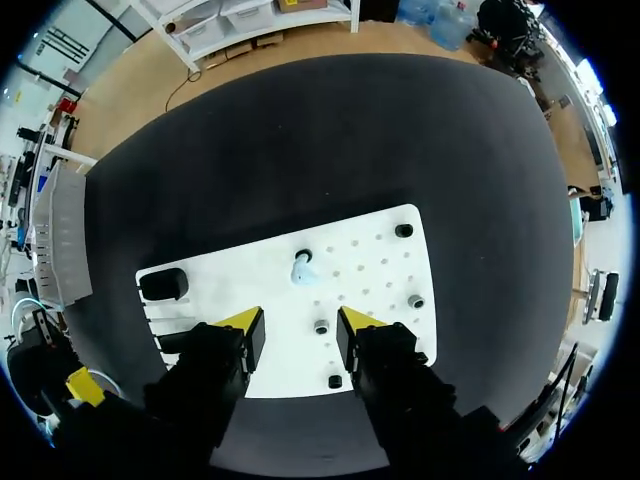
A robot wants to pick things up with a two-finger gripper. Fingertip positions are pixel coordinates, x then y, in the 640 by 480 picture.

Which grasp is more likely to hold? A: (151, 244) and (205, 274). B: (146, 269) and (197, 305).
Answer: B

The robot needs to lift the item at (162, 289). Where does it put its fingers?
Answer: [[164, 258], [176, 307]]

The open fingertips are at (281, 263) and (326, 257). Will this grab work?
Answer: Yes

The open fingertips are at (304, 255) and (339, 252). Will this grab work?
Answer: No

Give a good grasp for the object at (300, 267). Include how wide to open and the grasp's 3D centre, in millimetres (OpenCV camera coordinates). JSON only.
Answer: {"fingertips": [[280, 268], [326, 260]], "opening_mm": 35, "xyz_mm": [-3, 23, 157]}

